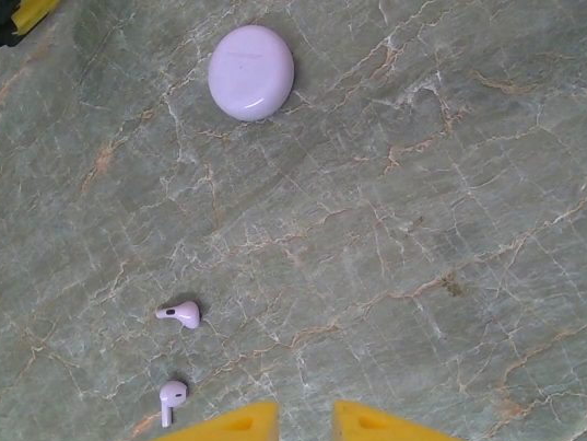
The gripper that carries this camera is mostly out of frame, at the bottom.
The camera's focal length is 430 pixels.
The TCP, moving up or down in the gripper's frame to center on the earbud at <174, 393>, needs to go 116 mm down.
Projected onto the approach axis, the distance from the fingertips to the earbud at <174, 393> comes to 131 mm.
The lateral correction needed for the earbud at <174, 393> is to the left.
